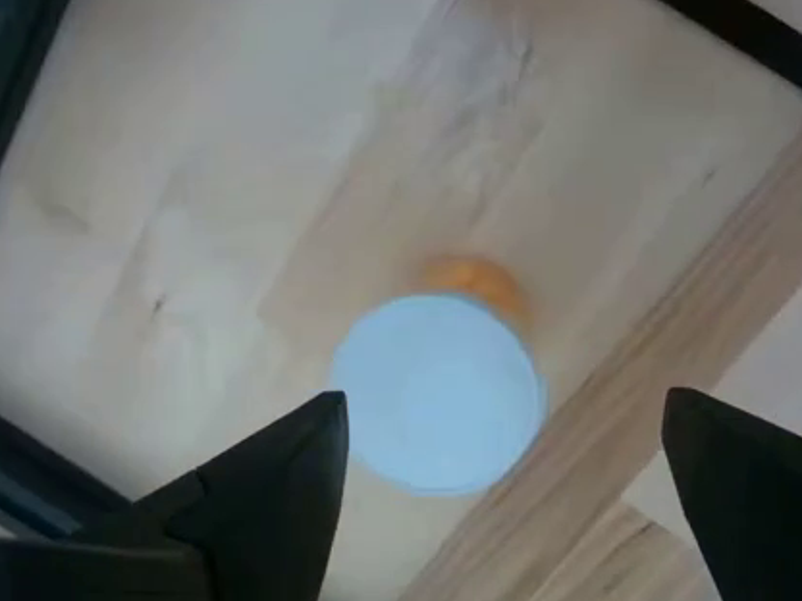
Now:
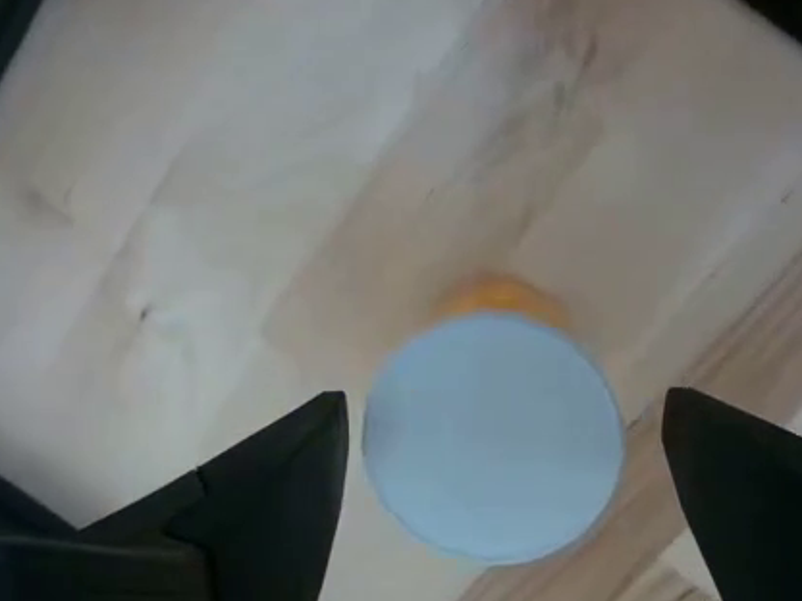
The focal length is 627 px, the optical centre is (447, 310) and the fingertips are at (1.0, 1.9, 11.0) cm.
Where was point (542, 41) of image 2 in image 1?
[485, 46]
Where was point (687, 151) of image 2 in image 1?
[618, 136]
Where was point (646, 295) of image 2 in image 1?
[592, 265]
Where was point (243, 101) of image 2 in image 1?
[229, 114]
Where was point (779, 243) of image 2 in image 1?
[707, 214]
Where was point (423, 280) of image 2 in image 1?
[395, 259]
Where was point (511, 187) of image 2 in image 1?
[467, 176]
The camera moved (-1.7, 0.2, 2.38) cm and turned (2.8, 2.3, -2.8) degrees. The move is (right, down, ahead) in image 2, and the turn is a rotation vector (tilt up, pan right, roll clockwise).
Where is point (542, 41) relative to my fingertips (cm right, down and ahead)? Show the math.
In image 1: (485, 46)
Lens distortion: small
With the camera's turn undone = (485, 46) rotated by (-2.8, -2.3, 2.8) degrees = (471, 83)
Shift in x = 471 - 542 = -71 px
Pixels from centre = 471 - 447 = 24 px
Depth = (focal length · move right - pixels from centre · move ahead) / shift = (627 · (-1.7) - 24 · 2.38) / (-71) = (-1065.9 - 57.12) / (-71) = -1123.02 / (-71) = 15.8 cm
Right of the camera = (x - centre x) · depth / focal length = (542 - 447) · 15.8 / 627 = 2.4 cm
Down from the camera = (y - centre y) · depth / focal length = (41 - 310) · 15.8 / 627 = -6.8 cm
From the fingertips = (right, down, depth) - fingertips = (2.4, -6.8, 15.8) - (1.0, 1.9, 11.0) = (1.4, -8.7, 4.8) cm
Between the fingers? no
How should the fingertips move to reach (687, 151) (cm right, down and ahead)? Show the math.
In image 1: (618, 136)
Lens distortion: small
With the camera's turn undone = (618, 136) rotated by (-2.8, -2.3, 2.8) degrees = (597, 178)
Shift in x = 597 - 687 = -90 px
Pixels from centre = 597 - 447 = 150 px
Depth = (focal length · move right - pixels from centre · move ahead) / shift = (627 · (-1.7) - 150 · 2.38) / (-90) = (-1065.9 - 357) / (-90) = -1422.9 / (-90) = 15.8 cm
Right of the camera = (x - centre x) · depth / focal length = (687 - 447) · 15.8 / 627 = 6.0 cm
Down from the camera = (y - centre y) · depth / focal length = (151 - 310) · 15.8 / 627 = -4.0 cm
From the fingertips = (right, down, depth) - fingertips = (6.0, -4.0, 15.8) - (1.0, 1.9, 11.0) = (5.0, -5.9, 4.8) cm
Between the fingers? no
